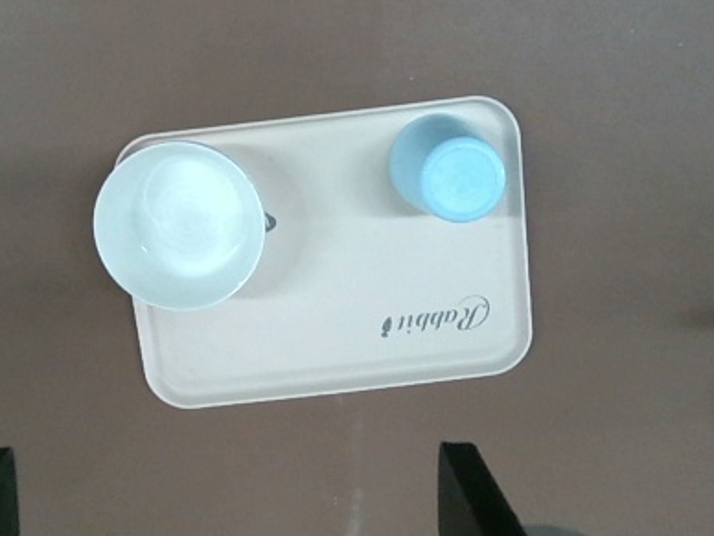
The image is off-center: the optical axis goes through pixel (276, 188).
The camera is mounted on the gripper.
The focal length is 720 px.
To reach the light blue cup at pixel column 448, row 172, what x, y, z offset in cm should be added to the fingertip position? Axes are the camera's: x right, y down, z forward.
[11.2, -7.2, 26.0]
